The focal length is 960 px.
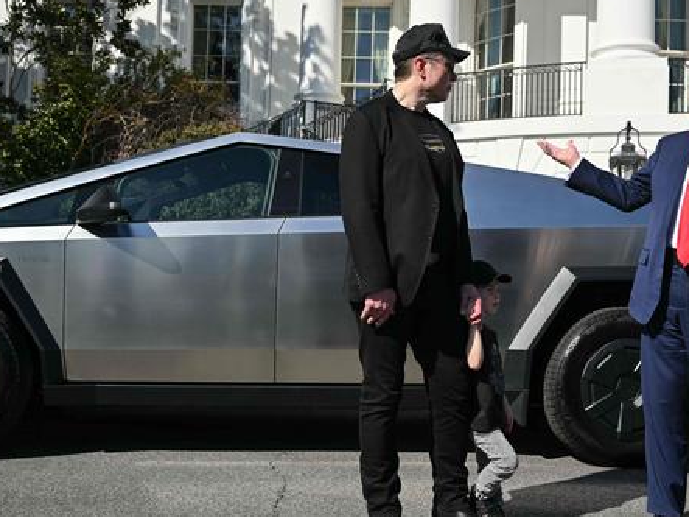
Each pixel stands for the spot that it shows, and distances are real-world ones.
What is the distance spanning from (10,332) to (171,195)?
0.97 meters

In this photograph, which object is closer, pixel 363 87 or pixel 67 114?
pixel 67 114

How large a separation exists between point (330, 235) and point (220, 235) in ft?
1.68

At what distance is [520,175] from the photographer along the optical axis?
471 centimetres

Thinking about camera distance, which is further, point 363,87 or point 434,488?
point 363,87

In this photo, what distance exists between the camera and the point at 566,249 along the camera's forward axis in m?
4.51

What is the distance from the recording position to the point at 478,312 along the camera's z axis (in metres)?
3.32

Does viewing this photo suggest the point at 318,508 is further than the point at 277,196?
No

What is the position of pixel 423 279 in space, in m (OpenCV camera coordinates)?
(0.27, 0.07, 3.29)

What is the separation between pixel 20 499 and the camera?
3.80 meters

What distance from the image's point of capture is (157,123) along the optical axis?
47.6 feet

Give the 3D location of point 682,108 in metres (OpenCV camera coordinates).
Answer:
(5.63, -2.51, 15.98)

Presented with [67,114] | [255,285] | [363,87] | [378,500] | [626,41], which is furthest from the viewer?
[363,87]

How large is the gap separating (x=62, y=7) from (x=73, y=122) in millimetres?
3707

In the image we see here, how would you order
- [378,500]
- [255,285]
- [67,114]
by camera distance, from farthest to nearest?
[67,114]
[255,285]
[378,500]

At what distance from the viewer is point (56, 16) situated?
14.7 meters

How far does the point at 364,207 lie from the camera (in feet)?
10.4

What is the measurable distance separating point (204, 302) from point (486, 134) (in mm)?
12476

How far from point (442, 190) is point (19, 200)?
223 centimetres

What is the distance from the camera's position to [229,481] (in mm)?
4148

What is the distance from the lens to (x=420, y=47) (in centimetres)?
326

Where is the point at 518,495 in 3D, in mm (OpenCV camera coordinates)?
(737, 1004, 4046)

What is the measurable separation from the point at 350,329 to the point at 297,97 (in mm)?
14046
